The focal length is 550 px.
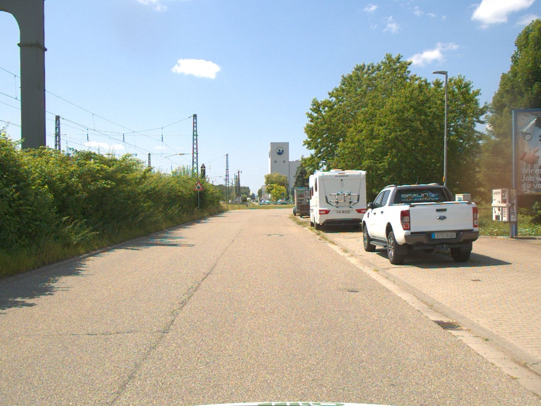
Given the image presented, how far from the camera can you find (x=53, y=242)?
1255 centimetres

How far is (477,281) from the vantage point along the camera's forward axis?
32.0ft

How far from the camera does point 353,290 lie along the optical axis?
9505mm

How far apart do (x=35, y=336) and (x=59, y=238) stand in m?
8.07

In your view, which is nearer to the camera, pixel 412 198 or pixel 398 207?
pixel 398 207

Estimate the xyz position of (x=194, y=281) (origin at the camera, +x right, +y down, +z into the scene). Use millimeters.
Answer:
(-1424, 1410, 10307)

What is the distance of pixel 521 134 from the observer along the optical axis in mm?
18787

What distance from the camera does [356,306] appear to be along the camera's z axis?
801 cm

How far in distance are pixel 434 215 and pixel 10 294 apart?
8526mm

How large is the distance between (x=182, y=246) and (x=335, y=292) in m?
9.30

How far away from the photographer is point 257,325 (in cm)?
682

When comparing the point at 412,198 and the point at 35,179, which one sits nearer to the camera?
the point at 35,179

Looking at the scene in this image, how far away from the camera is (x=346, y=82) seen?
3809 cm

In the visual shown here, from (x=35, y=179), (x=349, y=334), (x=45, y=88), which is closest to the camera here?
(x=349, y=334)

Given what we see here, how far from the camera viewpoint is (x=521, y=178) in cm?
1874

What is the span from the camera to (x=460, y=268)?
11532 millimetres

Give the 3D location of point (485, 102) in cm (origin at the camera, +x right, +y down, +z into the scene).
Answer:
(1304, -580, 3302)

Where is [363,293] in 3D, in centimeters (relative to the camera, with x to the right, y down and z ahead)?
(156, 144, 914)

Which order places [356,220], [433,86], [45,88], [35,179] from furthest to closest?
1. [433,86]
2. [356,220]
3. [45,88]
4. [35,179]

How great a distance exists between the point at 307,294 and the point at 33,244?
654 cm

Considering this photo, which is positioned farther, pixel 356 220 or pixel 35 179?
pixel 356 220

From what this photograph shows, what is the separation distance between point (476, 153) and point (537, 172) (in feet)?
54.0

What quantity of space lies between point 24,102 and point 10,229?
9933mm
